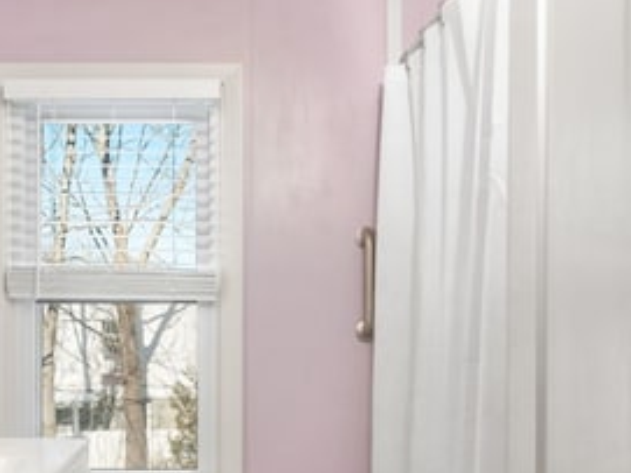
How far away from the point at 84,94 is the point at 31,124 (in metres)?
0.22

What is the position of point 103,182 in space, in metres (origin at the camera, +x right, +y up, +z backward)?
(-0.73, 0.18, -2.34)

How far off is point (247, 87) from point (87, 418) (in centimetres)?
126

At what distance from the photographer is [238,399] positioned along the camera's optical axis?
7.48 feet

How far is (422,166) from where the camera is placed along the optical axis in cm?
203

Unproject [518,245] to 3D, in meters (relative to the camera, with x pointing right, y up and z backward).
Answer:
(0.28, -0.02, -1.03)

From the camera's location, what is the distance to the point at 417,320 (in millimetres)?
1977

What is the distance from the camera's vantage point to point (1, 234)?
2.26 meters

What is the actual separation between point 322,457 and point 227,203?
915mm

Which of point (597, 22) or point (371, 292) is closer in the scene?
point (597, 22)

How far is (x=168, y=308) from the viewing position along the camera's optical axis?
7.74 ft

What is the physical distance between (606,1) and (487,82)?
2.34 ft

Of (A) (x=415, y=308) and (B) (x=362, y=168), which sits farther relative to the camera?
(B) (x=362, y=168)

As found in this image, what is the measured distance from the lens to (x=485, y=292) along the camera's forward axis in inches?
55.5

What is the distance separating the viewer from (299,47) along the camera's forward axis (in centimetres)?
245

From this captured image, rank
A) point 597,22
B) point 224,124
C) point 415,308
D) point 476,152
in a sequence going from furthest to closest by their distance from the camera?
point 224,124
point 415,308
point 476,152
point 597,22

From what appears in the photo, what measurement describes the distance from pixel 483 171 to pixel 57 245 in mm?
1449

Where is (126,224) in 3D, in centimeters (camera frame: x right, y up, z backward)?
(-65, 4, -232)

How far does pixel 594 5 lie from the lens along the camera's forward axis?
0.85 m

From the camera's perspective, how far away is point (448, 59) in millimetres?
1867

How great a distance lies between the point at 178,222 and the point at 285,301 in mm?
453

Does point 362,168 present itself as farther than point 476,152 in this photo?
Yes

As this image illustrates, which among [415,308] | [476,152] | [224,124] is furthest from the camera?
[224,124]
